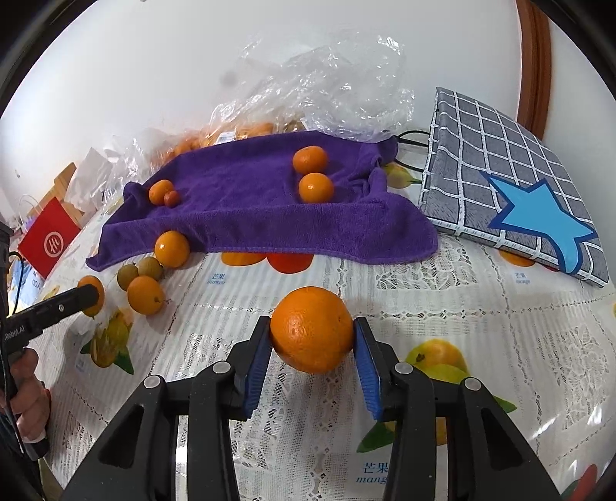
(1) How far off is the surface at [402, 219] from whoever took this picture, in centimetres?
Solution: 15.6 centimetres
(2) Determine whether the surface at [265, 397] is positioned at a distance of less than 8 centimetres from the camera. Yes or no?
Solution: no
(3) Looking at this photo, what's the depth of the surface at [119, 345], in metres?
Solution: 0.140 metres
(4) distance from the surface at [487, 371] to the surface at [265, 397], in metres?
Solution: 0.131 metres
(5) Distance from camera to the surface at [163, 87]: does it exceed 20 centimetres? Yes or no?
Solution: yes
